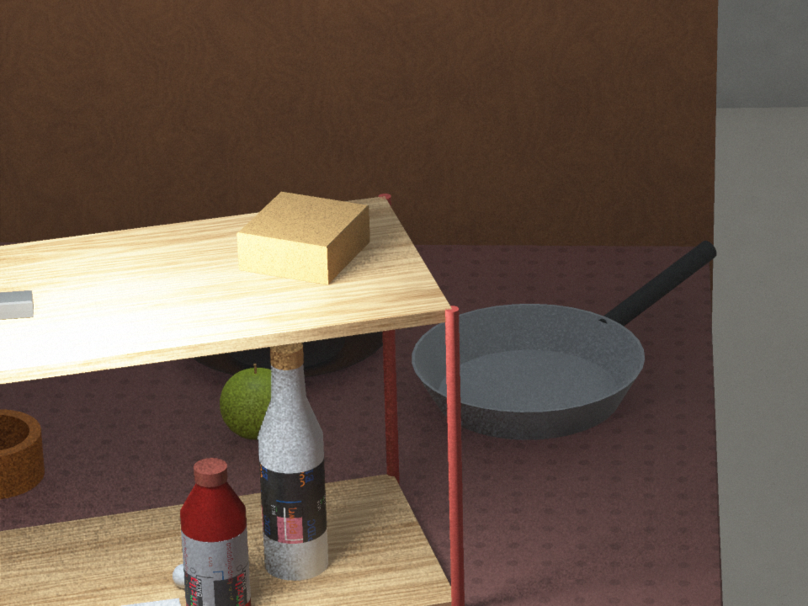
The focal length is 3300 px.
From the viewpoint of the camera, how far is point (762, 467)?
5.109 meters

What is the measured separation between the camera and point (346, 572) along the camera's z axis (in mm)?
3083

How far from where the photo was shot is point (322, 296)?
2.927m

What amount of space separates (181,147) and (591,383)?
0.715 metres

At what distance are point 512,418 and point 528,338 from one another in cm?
21.2

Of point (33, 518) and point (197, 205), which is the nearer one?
point (33, 518)

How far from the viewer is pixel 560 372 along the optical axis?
3446 mm

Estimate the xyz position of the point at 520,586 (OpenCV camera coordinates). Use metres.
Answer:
(0.109, 0.264, 3.077)

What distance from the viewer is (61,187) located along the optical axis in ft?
12.915

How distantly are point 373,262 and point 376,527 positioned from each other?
303mm

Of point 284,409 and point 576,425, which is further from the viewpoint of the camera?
point 576,425

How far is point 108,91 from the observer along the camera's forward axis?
12.716 ft

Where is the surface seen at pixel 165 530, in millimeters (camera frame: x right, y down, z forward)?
(-229, 218, 3160)

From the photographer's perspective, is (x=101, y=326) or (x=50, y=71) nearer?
(x=101, y=326)

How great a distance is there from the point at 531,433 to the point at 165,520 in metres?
0.392

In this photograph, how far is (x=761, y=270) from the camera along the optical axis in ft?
18.774

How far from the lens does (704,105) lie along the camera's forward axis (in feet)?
12.581
